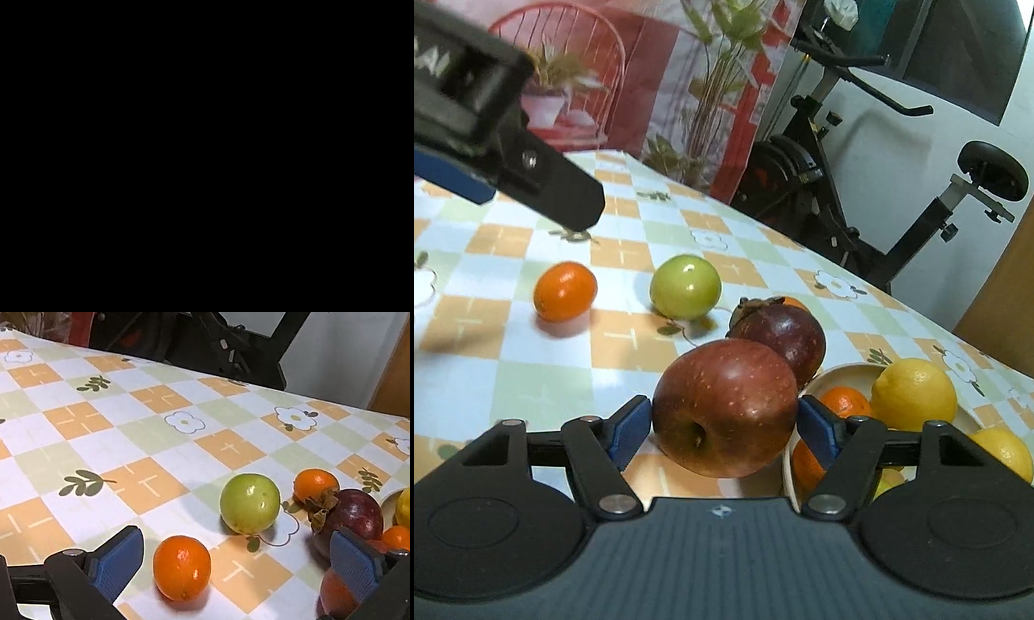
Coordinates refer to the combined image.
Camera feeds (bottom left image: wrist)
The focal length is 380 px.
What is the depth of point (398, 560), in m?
0.096
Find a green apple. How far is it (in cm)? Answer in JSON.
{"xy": [250, 510], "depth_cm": 27.2}
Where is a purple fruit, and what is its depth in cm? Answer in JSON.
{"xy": [355, 514], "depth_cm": 26.4}
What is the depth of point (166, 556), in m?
0.220
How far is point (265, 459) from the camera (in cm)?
39.1
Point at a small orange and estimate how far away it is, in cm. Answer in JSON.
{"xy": [182, 567], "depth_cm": 21.6}
